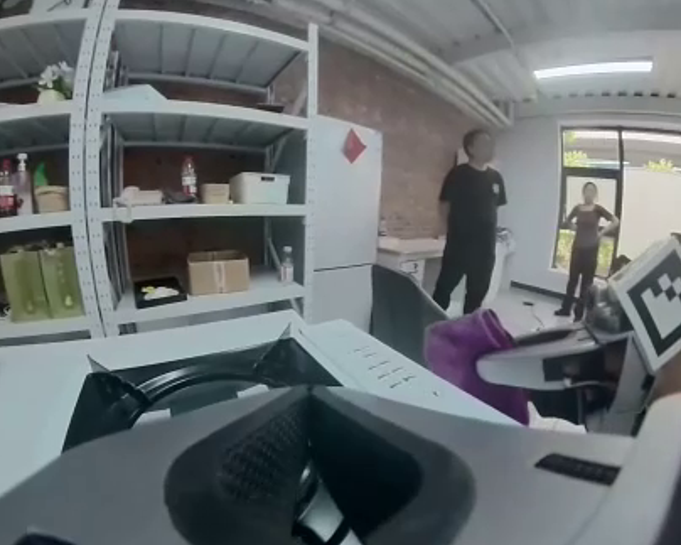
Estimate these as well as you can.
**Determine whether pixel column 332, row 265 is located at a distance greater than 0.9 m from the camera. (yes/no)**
yes

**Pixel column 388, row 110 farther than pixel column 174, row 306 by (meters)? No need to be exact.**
1.4 m

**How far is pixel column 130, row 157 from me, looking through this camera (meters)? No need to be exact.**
1.1 m

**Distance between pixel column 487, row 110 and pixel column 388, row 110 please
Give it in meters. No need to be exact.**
1.9 m

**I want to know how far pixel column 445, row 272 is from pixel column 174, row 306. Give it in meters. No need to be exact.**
1.8 m

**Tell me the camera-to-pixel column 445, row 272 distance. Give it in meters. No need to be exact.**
1.9 m

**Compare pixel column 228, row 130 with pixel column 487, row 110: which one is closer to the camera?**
pixel column 228, row 130

